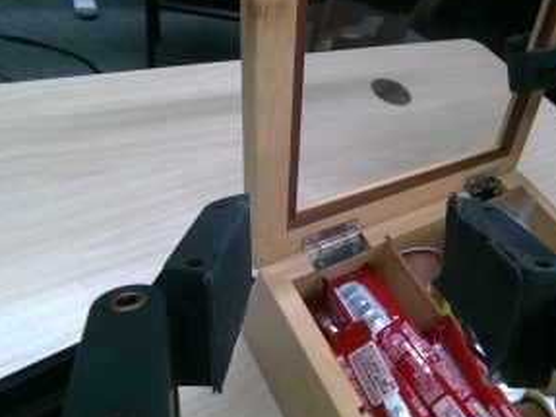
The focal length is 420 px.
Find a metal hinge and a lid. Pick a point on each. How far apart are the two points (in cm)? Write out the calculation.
Metal hinge: at (336, 243), depth ≈ 23.4 cm
Lid: at (386, 117), depth ≈ 23.0 cm
Offset in the image plane ≈ 7.4 cm
Depth offset = 23.4 − 23.0 = 0.4 cm
Total distance = √(offset in the image plane² + depth offset²) = √(7.4² + 0.4²) = 7.4 cm
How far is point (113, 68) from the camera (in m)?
1.313
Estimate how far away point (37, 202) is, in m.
0.281
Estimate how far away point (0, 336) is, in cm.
22.7
